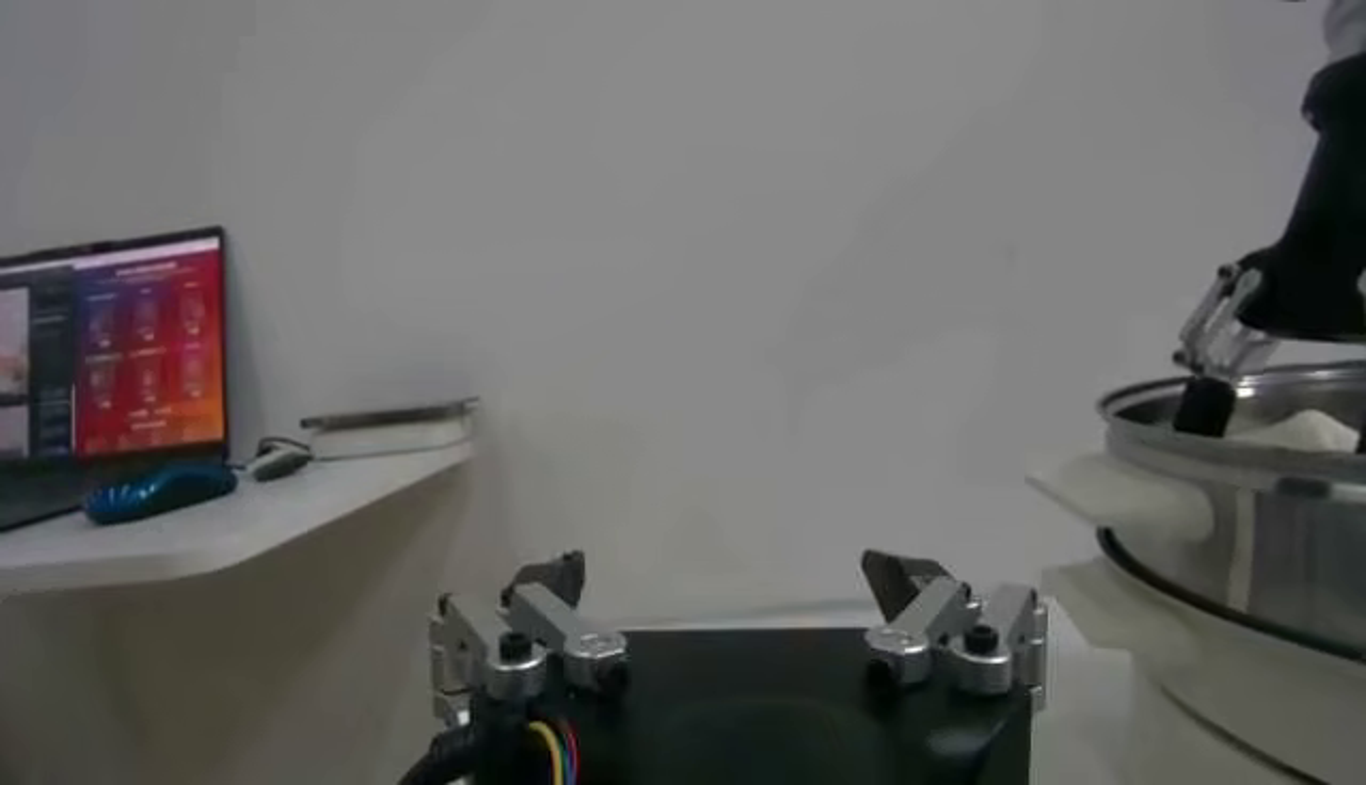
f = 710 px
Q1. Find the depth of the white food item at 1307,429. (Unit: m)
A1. 0.355 metres

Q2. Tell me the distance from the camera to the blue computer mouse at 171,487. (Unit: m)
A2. 0.478 metres

